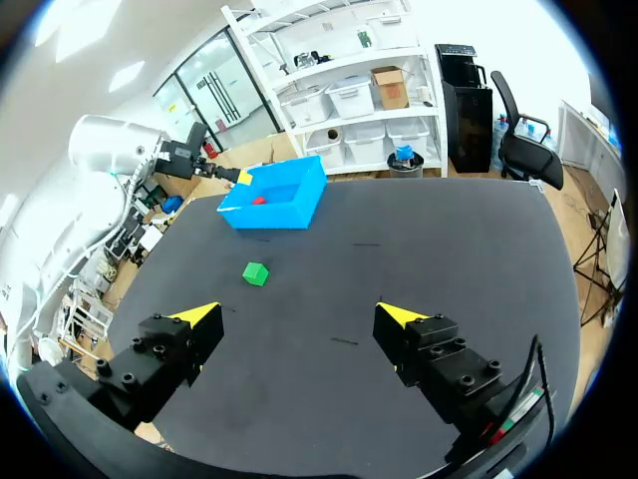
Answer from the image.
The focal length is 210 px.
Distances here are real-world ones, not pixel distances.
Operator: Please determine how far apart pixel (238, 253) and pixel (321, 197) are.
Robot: 22.3 cm.
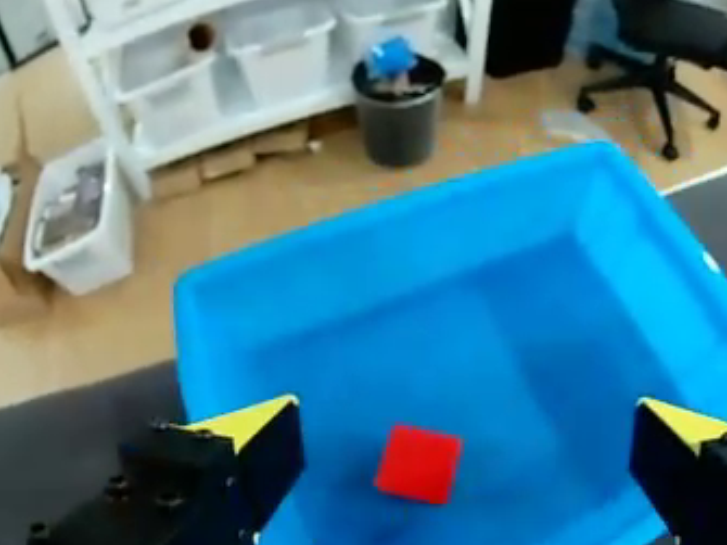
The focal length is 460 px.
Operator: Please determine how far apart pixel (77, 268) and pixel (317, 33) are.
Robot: 92.2 cm.
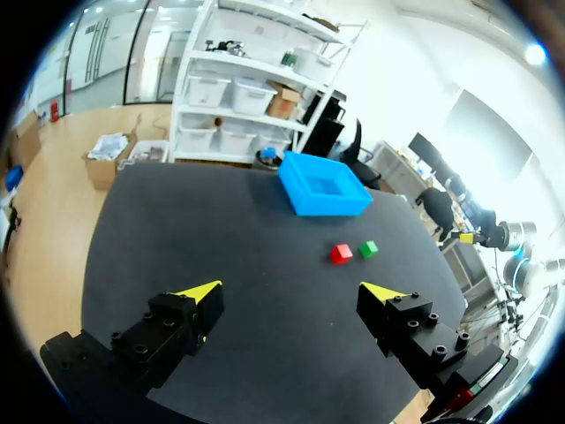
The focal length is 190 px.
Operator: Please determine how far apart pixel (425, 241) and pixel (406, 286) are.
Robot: 38.1 cm.
